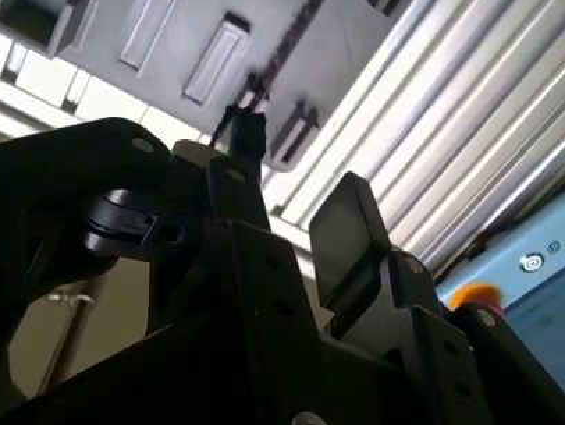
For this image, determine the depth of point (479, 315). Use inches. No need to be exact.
4 in from the camera.
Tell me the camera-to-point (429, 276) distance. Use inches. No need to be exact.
I'd estimate 5 in.
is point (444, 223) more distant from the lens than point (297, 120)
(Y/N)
Y
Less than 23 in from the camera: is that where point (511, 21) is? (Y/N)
Y
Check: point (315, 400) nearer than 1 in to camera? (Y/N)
N
